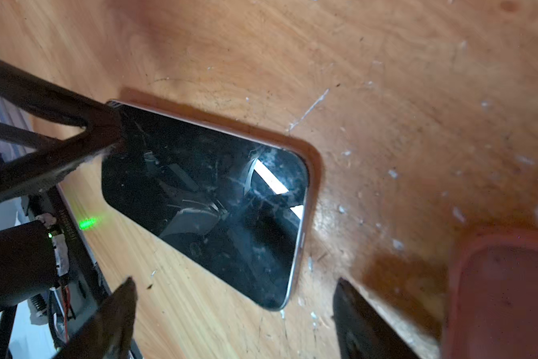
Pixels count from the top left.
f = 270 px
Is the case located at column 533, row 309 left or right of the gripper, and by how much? 83 mm right.
